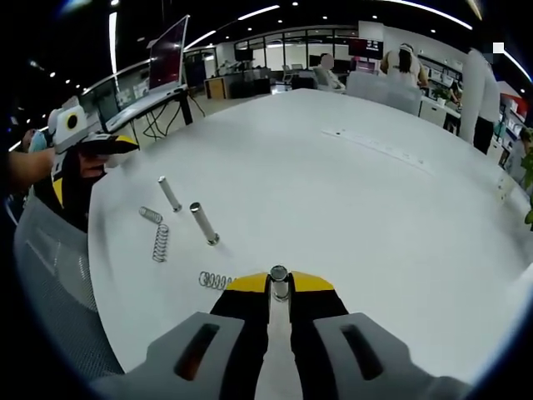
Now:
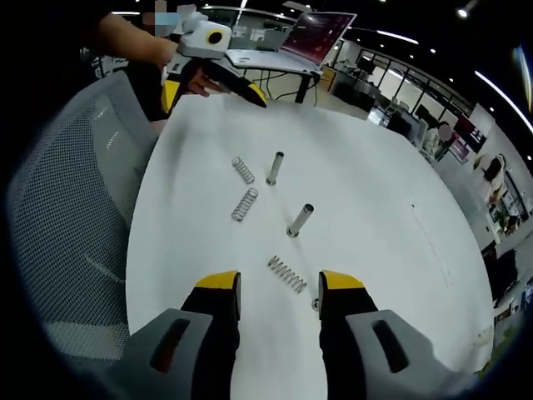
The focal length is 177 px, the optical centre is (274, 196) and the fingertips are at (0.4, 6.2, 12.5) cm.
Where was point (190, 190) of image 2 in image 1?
[121, 259]
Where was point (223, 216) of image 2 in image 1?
[150, 263]
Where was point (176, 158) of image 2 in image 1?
[104, 241]
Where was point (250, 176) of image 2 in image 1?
[157, 216]
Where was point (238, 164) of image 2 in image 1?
[146, 212]
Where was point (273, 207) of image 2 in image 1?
[186, 229]
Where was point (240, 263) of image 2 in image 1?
[180, 295]
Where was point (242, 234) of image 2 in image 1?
[170, 269]
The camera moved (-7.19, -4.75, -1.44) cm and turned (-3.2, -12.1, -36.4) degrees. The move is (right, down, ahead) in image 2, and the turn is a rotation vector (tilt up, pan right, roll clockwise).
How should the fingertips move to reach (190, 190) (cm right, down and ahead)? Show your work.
Same point in image 1: (121, 259)
Lens distortion: too large to triangulate
Estimated depth ≈ 23.4 cm
Right of the camera ≈ -12.0 cm
Down from the camera ≈ -0.8 cm
From the fingertips = (right, down, depth) − fingertips = (-12.0, -0.8, 23.4) − (0.4, 6.2, 12.5) = (-12.4, -7.0, 10.9) cm
Is that point where the fingertips would close? no
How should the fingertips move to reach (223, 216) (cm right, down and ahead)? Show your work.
Same point in image 1: (150, 263)
Lens distortion: too large to triangulate
Estimated depth ≈ 22.2 cm
Right of the camera = (x − centre x) × depth ÷ focal length = (223 − 274) × 22.2 ÷ 177 = -6.4 cm
Down from the camera = (y − centre y) × depth ÷ focal length = (216 − 196) × 22.2 ÷ 177 = 2.5 cm
From the fingertips = (right, down, depth) − fingertips = (-6.4, 2.5, 22.2) − (0.4, 6.2, 12.5) = (-6.8, -3.7, 9.7) cm
Is that point where the fingertips would close? no
